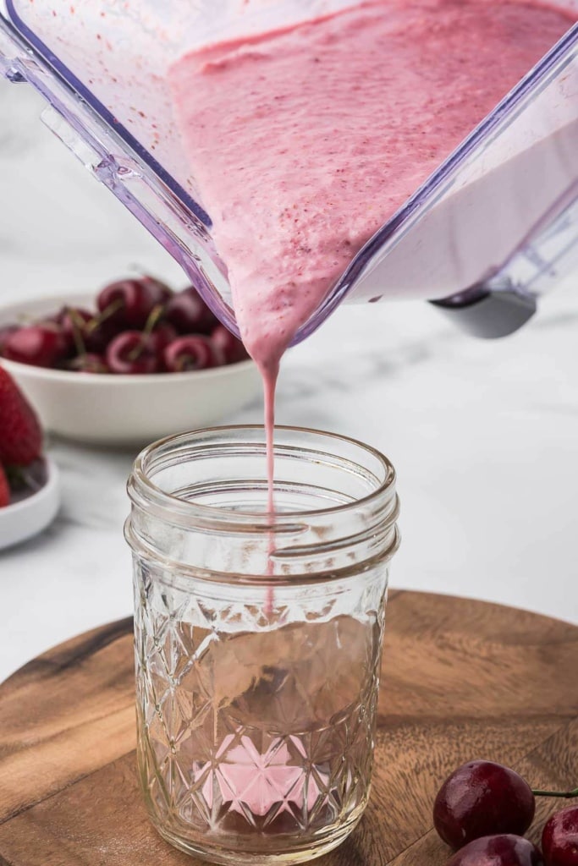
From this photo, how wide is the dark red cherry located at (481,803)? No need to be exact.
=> 3 cm
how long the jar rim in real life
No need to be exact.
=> 7 cm
